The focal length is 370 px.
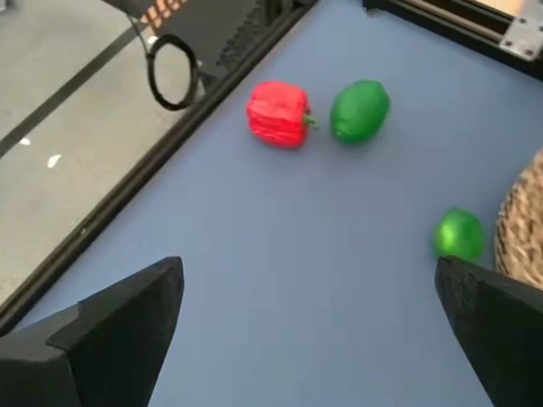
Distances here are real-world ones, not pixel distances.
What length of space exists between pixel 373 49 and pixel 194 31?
4.572 feet

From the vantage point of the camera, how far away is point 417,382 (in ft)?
1.216

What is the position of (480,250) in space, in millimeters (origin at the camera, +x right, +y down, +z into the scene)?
(227, 51, 390)

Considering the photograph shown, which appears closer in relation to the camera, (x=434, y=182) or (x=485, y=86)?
(x=434, y=182)

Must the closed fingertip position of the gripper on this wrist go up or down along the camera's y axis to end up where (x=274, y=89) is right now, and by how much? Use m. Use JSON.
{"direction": "up", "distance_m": 0.160}

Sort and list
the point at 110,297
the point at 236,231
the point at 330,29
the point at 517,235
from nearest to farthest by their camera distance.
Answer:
the point at 110,297, the point at 517,235, the point at 236,231, the point at 330,29

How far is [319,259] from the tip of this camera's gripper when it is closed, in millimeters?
325

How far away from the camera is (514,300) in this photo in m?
0.074

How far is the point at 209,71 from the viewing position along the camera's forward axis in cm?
90.9

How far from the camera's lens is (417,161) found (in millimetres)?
472

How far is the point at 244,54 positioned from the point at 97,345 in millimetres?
531

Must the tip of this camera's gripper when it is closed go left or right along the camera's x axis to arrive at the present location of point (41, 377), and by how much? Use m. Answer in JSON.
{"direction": "left", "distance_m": 0.045}

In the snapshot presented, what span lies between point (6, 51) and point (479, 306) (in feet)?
7.404

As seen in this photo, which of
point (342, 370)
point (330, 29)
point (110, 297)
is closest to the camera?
point (110, 297)

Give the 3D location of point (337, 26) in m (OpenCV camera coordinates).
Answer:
(0.104, -0.278, 0.573)

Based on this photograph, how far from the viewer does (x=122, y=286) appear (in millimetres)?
82

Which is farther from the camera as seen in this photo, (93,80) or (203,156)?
(93,80)

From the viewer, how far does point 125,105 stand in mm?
1595

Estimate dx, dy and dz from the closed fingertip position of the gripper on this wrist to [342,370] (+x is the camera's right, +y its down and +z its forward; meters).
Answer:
(0.062, 0.155, 0.270)

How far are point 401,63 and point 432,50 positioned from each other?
0.187ft

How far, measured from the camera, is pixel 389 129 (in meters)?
0.493

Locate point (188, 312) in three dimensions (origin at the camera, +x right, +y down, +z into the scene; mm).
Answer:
(-93, 123, 412)

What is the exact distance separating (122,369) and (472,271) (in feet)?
0.269

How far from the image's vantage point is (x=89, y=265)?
441mm

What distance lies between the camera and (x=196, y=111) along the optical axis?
0.507 metres

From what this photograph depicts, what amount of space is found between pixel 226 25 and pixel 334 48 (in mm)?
1333

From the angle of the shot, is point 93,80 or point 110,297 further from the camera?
point 93,80
